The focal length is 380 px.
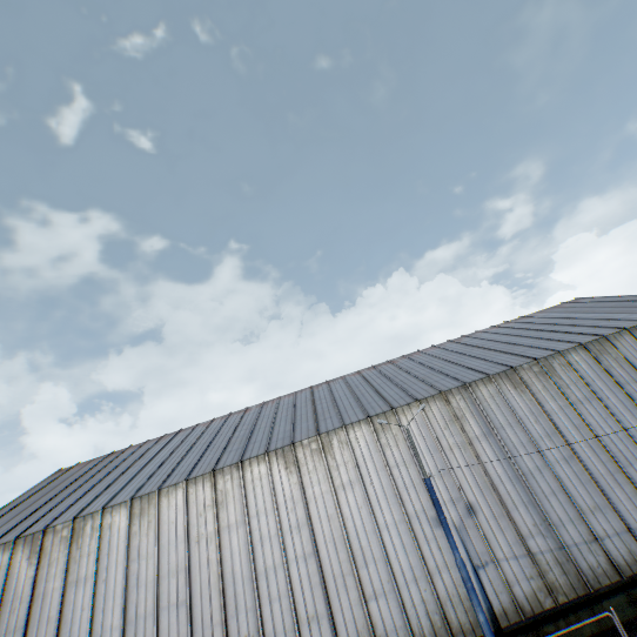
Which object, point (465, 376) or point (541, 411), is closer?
point (541, 411)

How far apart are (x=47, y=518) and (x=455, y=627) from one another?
2105 centimetres

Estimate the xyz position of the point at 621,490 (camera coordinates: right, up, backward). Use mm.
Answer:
(13599, -7756, -16647)

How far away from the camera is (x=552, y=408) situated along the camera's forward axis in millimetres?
19283

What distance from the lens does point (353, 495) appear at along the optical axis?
1844 cm

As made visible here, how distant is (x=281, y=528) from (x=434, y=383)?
37.8 ft

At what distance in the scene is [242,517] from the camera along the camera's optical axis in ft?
61.4

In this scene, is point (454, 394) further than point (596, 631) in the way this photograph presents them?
Yes

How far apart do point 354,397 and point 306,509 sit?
8.54 meters

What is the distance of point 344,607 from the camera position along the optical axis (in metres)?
16.0

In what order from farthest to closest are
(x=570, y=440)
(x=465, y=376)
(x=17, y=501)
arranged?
(x=17, y=501) > (x=465, y=376) > (x=570, y=440)

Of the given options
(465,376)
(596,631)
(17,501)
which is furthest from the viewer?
(17,501)

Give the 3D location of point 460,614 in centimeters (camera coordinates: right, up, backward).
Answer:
(566, -1177, -1518)

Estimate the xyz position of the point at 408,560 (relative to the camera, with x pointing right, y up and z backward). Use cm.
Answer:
(392, -1048, -1653)

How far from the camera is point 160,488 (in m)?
20.3

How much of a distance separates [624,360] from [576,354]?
2.36m

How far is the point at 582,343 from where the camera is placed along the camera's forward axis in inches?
828

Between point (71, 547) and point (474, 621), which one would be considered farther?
point (71, 547)

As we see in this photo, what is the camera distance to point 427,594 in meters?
15.7

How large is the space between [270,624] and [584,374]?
19450 mm

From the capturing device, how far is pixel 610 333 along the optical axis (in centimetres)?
2134

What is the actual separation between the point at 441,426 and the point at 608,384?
361 inches

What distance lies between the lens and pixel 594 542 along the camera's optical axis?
1574 centimetres
